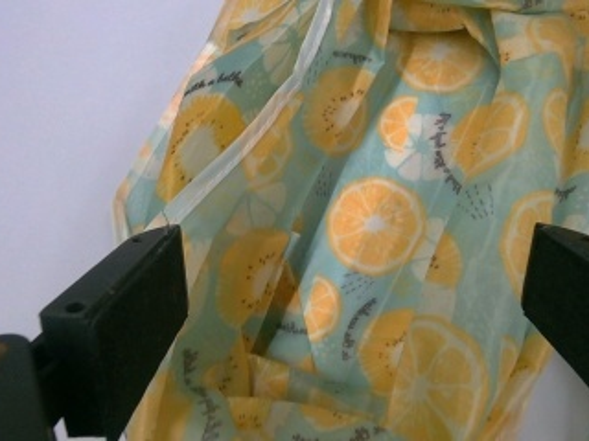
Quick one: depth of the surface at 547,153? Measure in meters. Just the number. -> 0.157
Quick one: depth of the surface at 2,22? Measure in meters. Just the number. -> 0.308
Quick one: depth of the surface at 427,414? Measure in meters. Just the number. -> 0.132
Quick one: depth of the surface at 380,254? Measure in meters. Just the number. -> 0.208
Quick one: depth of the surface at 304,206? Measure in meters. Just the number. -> 0.207
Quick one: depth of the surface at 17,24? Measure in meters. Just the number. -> 0.304
